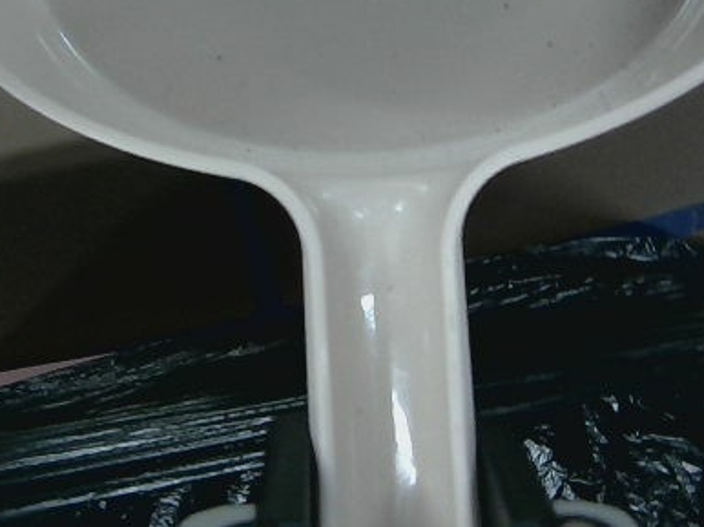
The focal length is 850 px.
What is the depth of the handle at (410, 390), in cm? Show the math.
Actual span: about 2.8 cm
Endpoints: (308, 394), (470, 388)
Span in the image = sqrt((470 - 308)^2 + (394 - 388)^2) = 162 px
Depth = focal length * actual span / span in the image = 850 * 2.8 / 162 = 14.7 cm
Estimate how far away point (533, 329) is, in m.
0.252
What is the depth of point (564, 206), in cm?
30.0
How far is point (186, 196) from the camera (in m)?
0.310
